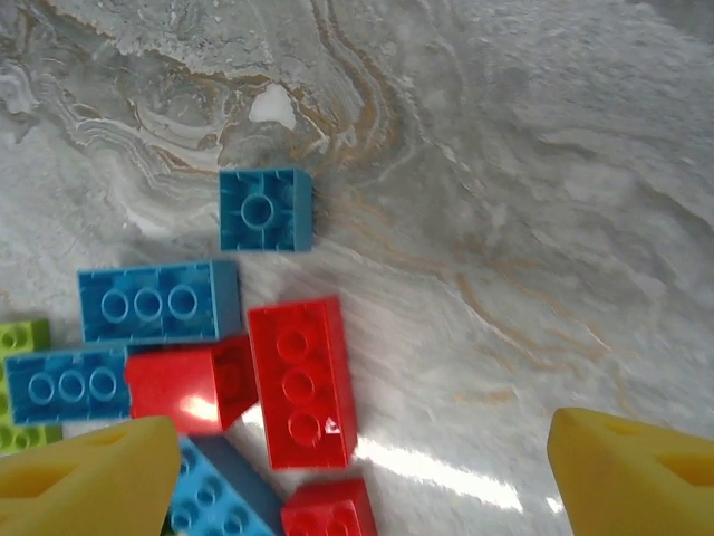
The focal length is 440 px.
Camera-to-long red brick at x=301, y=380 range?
170 mm.

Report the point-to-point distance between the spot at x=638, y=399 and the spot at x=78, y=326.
248 mm.

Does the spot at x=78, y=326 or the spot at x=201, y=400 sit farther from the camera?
The spot at x=78, y=326.

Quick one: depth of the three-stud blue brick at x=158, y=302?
181 mm.

